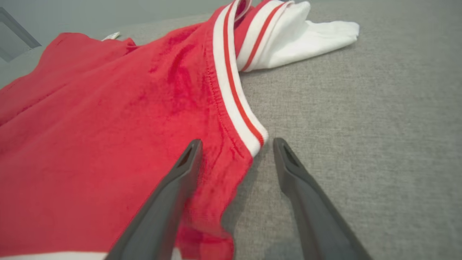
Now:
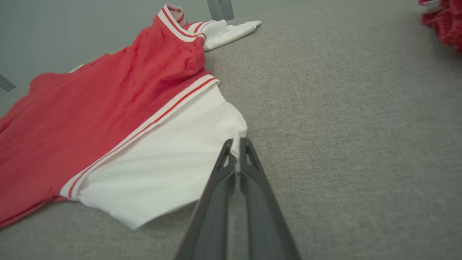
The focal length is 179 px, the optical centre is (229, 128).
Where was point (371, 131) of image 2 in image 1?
out of view
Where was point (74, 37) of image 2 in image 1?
out of view
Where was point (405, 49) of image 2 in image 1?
out of view
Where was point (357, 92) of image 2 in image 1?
out of view
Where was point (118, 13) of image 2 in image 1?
out of view
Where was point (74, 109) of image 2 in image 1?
[62, 138]
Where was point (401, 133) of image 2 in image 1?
out of view
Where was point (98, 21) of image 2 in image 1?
out of view
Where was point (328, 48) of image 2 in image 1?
out of view
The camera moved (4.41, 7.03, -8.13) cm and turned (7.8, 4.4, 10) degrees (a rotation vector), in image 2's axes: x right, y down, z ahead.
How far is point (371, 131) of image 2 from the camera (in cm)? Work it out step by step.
Match in image 1: out of view, so can't triangulate
Estimated depth ≈ 12.2 cm
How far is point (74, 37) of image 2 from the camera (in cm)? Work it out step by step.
Match in image 1: out of view, so can't triangulate
Estimated depth ≈ 63.1 cm
